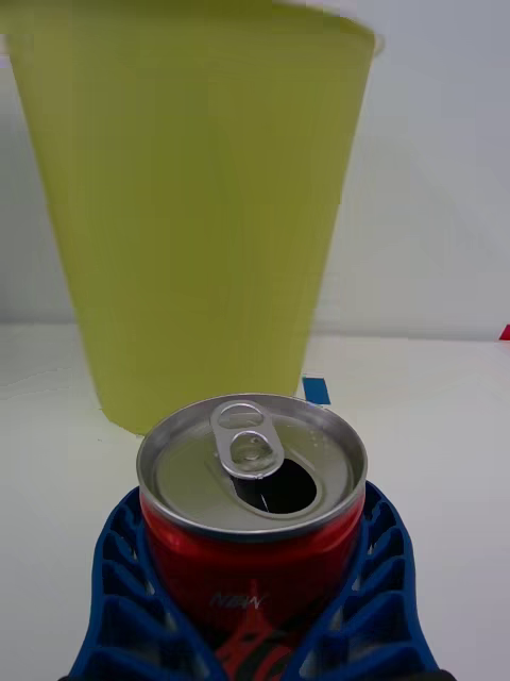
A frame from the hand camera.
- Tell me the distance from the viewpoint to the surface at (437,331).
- I'd estimate 44.1cm.
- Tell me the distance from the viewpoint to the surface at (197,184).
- I'd estimate 18.5cm.
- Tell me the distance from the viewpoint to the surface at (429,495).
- I'd estimate 24.1cm.
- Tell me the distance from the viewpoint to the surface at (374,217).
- I'd estimate 38.2cm.
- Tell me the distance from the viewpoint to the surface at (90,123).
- I'd estimate 17.4cm.
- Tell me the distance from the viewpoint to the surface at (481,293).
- I'd estimate 42.1cm.
